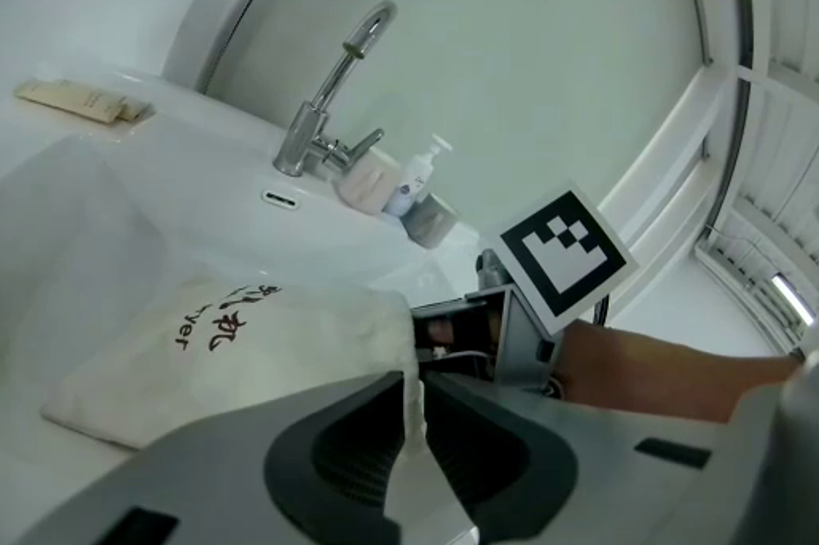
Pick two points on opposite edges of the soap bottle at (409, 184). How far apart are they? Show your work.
Physical size ~ 16.4 cm
Edges: (389, 213), (442, 139)
Apparent size = sqrt((442 - 389)**2 + (213 - 139)**2) = 91 px
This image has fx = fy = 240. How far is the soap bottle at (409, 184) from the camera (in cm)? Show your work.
Depth = focal length * physical size / apparent size = 240 * 16.4 / 91 = 43.3 cm
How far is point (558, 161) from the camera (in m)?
0.80
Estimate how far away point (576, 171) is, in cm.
87.8
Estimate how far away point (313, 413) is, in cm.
6.4
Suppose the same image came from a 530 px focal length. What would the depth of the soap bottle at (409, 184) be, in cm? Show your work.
Depth = focal length * physical size / apparent size = 530 * 16.4 / 91 = 95.5 cm
